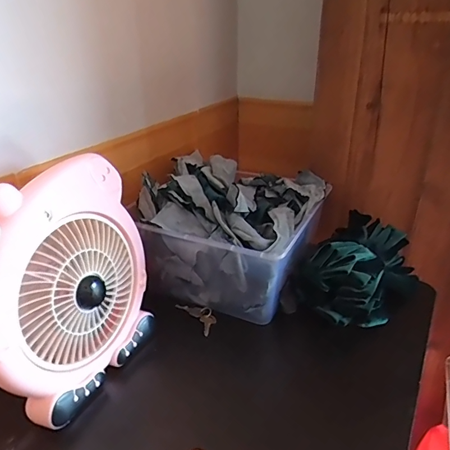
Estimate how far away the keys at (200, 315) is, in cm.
66.2
